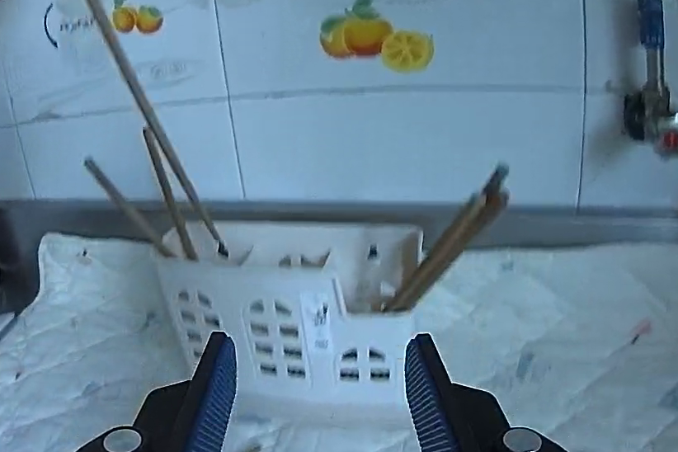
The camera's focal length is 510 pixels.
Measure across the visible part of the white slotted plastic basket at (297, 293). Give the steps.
Actual size: about 14.5 cm
Edges: (281, 409), (289, 224)
Apparent size = sqrt((289 - 281)^2 + (409 - 224)^2) = 185 px
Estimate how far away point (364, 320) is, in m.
0.33
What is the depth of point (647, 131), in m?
0.33
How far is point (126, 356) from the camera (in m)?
0.47
